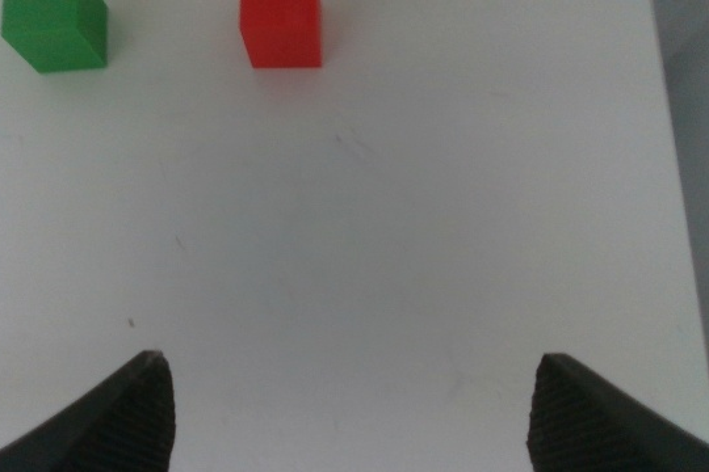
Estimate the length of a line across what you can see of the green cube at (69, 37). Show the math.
True span ~ 6.8 cm
Edges: (3, 37), (107, 37)
Span in the image = 107 - 3 = 104 px
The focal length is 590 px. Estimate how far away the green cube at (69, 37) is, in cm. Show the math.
Depth = focal length * true span / span in the image = 590 * 6.8 / 104 = 38.6 cm
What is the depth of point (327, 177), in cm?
41.4
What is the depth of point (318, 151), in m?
0.42
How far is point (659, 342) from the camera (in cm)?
38.2
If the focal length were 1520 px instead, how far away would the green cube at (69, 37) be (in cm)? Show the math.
Depth = focal length * true span / span in the image = 1520 * 6.8 / 104 = 99.4 cm
